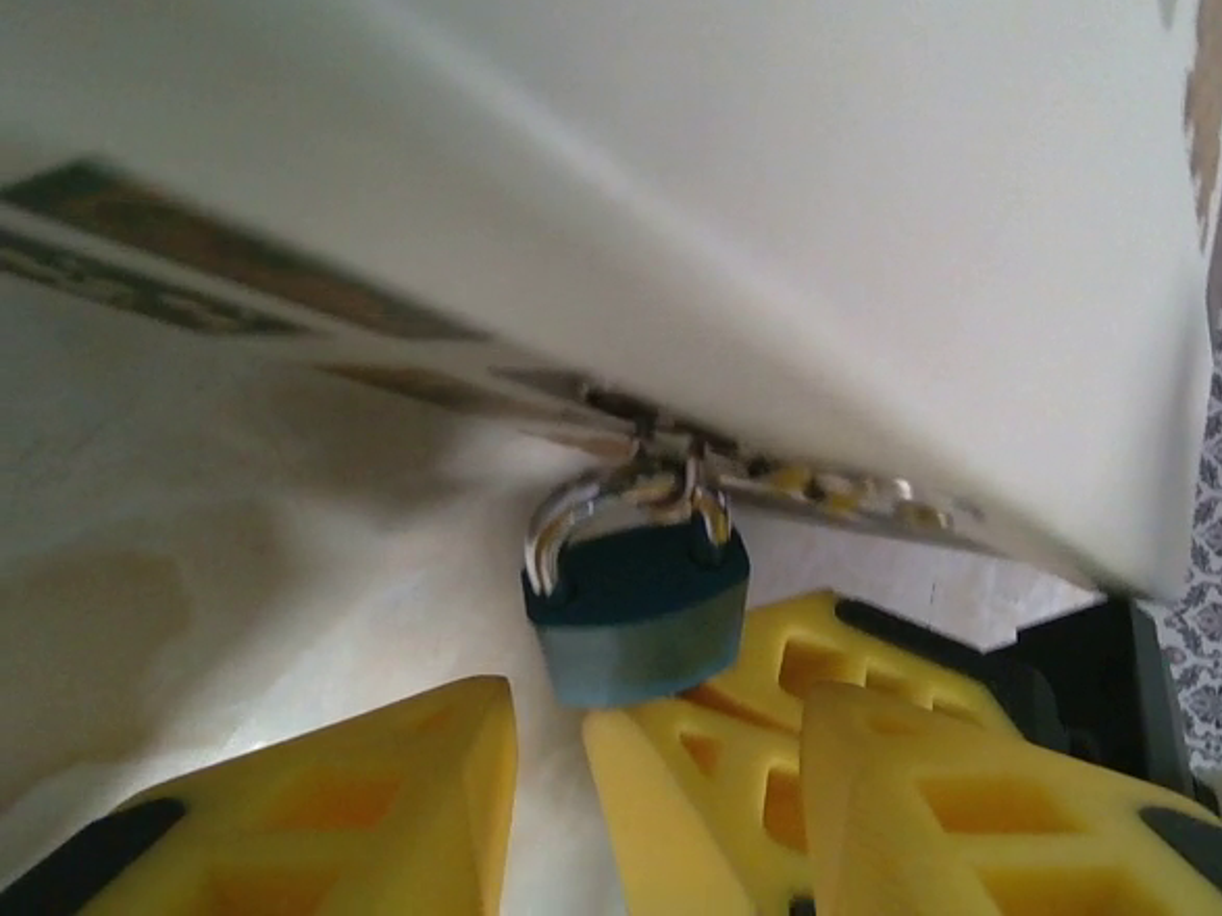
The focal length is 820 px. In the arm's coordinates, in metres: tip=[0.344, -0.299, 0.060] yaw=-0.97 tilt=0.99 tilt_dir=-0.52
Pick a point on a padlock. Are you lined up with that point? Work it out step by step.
Padlock: pixel (635, 613)
Going straight down, the gripper lands at: (419, 642)
Offset right in the picture ~ -0.001 m
Offset up in the picture ~ 0.013 m
Picture right, in the arm's axes = (cos(yaw), sin(yaw)) = (cos(-0.97), sin(-0.97)) = (0.565, -0.825)
Picture up, in the arm's axes = (-sin(yaw), cos(yaw)) = (0.825, 0.565)
Move = offset right * picture right + offset up * picture up = -0.001 * (0.565, -0.825) + 0.013 * (0.825, 0.565) = (0.010, 0.008) m
Target = tip + move = (0.344, -0.299) + (0.010, 0.008) = (0.354, -0.291) m
Length of the move = sqrt(0.010**2 + 0.008**2) = 0.013 m
Lined up (within 0.02 m)? 0.013 < 0.02, so yes
